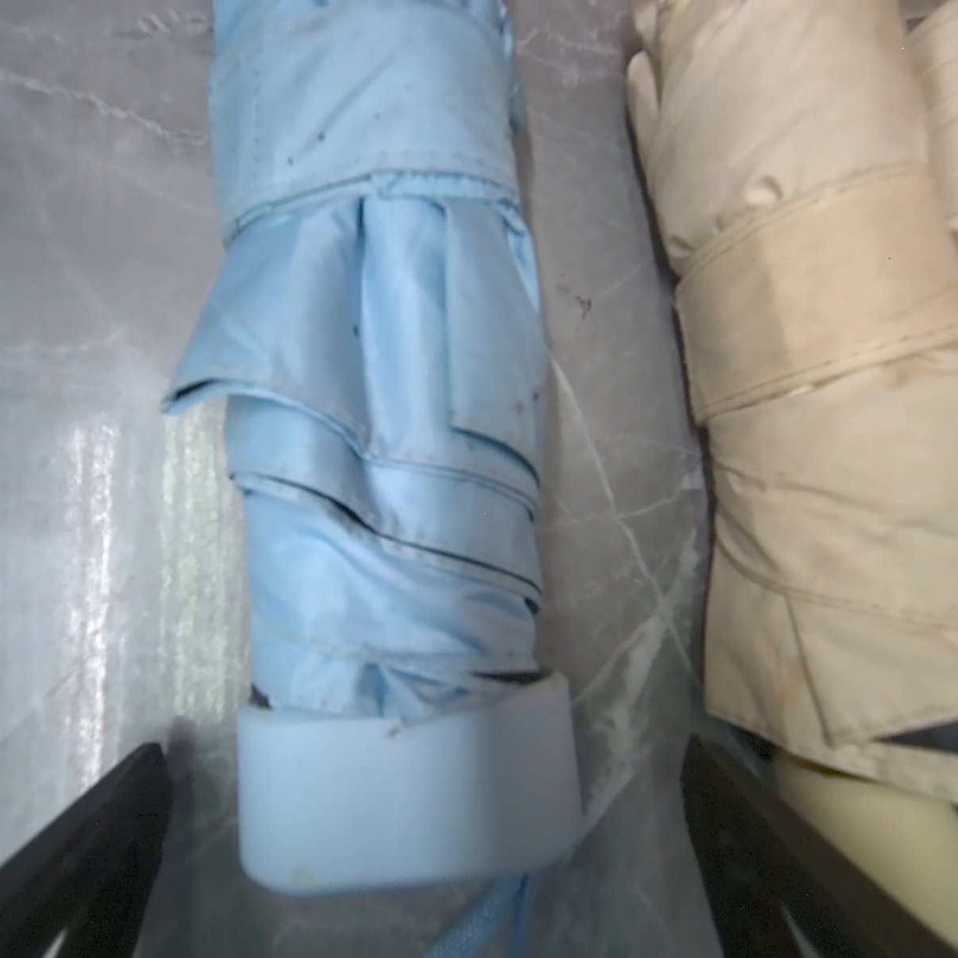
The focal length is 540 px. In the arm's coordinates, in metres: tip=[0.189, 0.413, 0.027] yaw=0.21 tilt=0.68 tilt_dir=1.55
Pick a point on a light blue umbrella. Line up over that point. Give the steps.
Light blue umbrella: at (383, 415)
Spot straight below the gripper: (434, 777)
Gap right in the picture ≈ -0.013 m
Gap up in the picture ≈ 0.053 m
Picture right, in the arm's axes = (cos(yaw), sin(yaw)) = (cos(0.21), sin(0.21)) = (0.978, 0.208)
Picture up, in the arm's axes = (-sin(yaw), cos(yaw)) = (-0.208, 0.978)
Move = gap right × picture right + gap up × picture up = -0.013 × (0.978, 0.208) + 0.053 × (-0.208, 0.978) = (-0.024, 0.049) m
Target = tip + move = (0.189, 0.413) + (-0.024, 0.049) = (0.165, 0.462) m
Length of the move = √((-0.024)² + 0.049²) = 0.055 m
Lined up before the move (within 0.02 m)? 0.055 ≥ 0.02, so no
